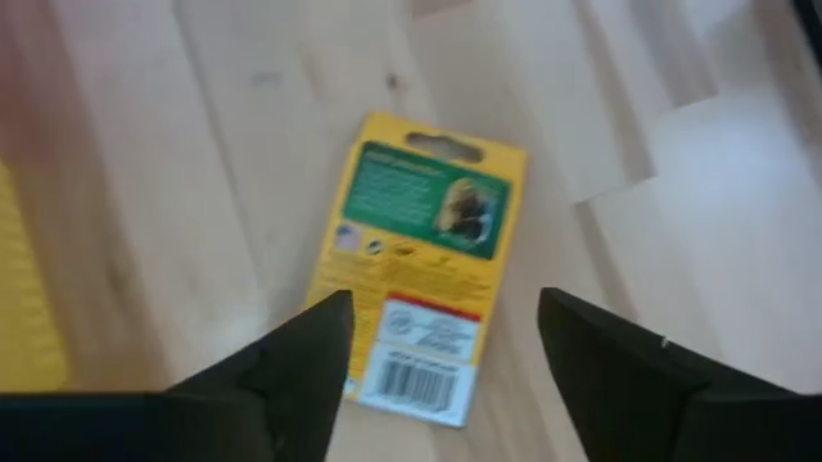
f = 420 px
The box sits 6.3 in from the camera.
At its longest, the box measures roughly 4.4 in.
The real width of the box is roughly 2.8 in.
